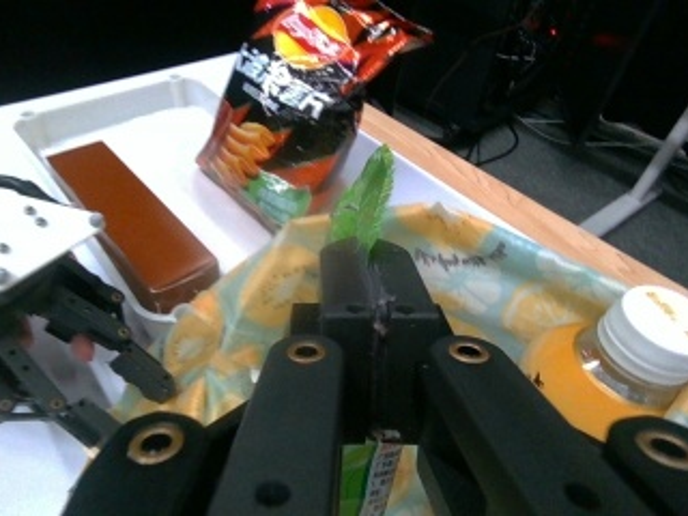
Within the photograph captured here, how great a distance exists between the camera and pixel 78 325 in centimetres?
25.2

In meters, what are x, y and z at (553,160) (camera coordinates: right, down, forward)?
(0.767, -0.360, 1.769)

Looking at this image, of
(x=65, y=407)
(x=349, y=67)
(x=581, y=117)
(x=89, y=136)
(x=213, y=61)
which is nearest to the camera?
(x=65, y=407)

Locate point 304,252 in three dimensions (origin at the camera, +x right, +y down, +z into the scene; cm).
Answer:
(-2.0, -0.3, 22.6)

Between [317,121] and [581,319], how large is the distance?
0.22 metres

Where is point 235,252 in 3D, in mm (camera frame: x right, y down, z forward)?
(-92, -5, 387)

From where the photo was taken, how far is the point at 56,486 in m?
0.25

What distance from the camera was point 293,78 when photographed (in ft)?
1.16

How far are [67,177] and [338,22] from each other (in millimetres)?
240

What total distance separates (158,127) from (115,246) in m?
0.25

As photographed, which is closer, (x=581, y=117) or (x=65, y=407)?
(x=65, y=407)

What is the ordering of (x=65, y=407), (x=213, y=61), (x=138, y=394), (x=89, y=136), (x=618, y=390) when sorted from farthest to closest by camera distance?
(x=213, y=61) > (x=89, y=136) > (x=138, y=394) > (x=65, y=407) > (x=618, y=390)

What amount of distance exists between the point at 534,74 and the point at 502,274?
188.7 cm

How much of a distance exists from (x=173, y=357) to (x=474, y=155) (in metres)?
1.64

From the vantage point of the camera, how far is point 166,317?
28.8cm

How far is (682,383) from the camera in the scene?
16.3 centimetres

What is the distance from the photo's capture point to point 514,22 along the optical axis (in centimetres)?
156.4

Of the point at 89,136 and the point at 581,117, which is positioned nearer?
the point at 89,136

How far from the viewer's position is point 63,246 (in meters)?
0.20

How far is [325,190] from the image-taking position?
1.230 feet

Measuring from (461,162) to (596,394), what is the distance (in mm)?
432

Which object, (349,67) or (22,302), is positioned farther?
(349,67)

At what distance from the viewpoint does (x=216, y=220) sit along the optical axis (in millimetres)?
413
